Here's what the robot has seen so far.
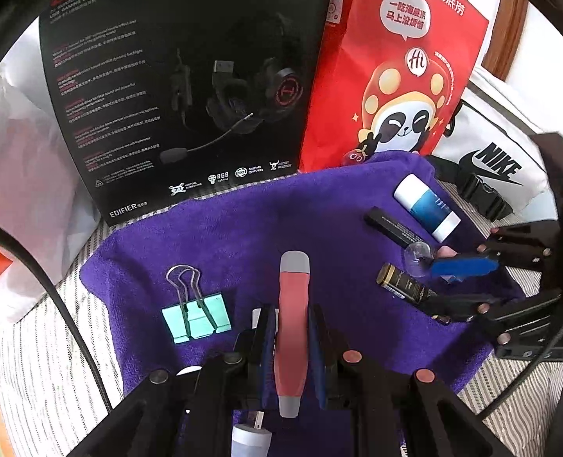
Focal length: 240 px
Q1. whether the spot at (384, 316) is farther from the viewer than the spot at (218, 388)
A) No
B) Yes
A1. B

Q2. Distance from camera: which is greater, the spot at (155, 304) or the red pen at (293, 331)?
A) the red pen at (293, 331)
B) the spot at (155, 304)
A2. B

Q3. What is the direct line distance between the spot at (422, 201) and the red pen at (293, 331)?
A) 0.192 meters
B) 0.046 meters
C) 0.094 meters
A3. A

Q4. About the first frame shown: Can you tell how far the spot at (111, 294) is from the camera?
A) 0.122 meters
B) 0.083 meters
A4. A

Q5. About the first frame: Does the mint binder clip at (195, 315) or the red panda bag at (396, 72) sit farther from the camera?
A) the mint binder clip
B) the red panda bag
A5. B

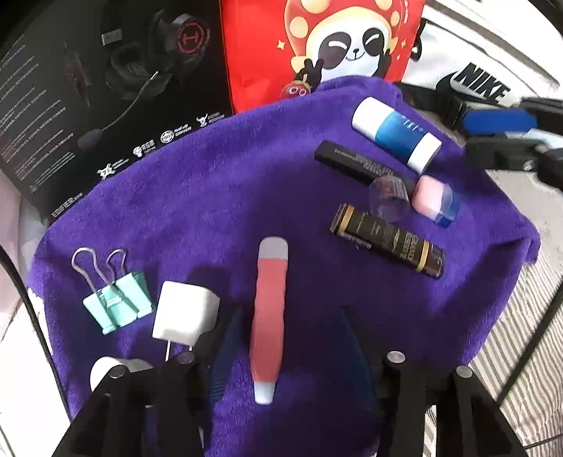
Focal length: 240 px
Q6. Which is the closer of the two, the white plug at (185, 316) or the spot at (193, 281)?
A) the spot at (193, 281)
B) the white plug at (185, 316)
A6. B

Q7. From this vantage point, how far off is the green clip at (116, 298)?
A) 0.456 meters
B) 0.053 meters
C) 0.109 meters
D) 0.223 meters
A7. C

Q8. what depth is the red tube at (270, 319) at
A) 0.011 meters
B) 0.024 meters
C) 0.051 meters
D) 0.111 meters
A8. D

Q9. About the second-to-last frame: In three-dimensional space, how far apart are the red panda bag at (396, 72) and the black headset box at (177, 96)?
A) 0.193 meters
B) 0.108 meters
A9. A

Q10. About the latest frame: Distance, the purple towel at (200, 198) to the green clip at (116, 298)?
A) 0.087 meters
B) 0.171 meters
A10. A

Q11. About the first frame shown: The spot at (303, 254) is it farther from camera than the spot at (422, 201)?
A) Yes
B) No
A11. B

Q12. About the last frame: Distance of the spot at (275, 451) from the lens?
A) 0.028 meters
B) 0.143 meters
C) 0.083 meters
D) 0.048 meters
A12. C

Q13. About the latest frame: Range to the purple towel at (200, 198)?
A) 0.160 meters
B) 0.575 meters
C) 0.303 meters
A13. A

